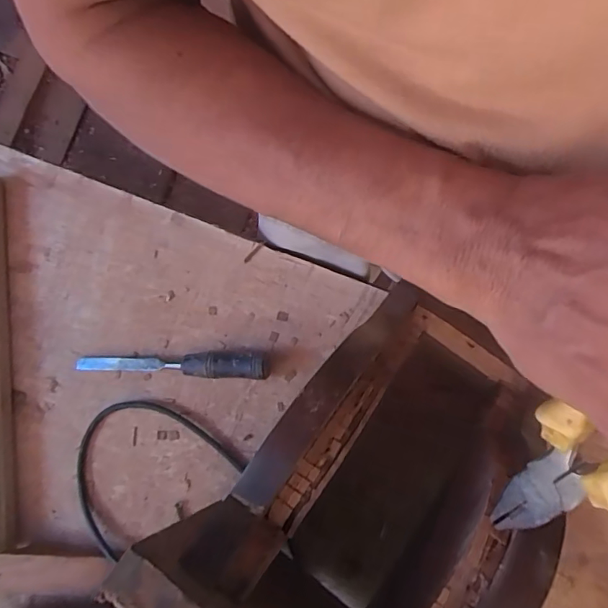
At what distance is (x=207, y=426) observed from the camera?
20.97 inches

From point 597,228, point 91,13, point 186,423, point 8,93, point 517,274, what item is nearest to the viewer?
point 597,228

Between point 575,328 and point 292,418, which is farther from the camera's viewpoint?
point 292,418

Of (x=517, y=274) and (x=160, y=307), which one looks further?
(x=160, y=307)

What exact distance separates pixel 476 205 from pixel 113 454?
18.03 inches

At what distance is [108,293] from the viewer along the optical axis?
0.569 metres

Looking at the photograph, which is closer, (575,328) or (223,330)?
(575,328)

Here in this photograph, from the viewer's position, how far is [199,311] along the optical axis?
560mm

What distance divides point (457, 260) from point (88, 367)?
45.4cm

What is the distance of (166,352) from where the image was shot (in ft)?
1.812

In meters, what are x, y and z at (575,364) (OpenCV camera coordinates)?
(0.095, 0.021, 0.182)

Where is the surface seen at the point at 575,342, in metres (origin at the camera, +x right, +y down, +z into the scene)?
(0.094, 0.013, 0.181)

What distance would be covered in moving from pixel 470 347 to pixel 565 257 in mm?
282

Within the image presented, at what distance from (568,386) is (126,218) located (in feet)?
1.699

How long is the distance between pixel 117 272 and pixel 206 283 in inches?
4.06

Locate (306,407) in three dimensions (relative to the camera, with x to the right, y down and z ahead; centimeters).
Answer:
(0.1, 5.9, 30.1)

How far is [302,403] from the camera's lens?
0.988 feet

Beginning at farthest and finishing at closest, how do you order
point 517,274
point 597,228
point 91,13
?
point 91,13, point 517,274, point 597,228

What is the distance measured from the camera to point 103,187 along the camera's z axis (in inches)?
23.70

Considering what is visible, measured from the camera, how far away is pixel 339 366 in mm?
322

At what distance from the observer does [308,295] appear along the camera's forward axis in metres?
0.557

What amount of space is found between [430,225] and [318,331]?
34.0 cm

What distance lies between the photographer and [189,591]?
248 millimetres
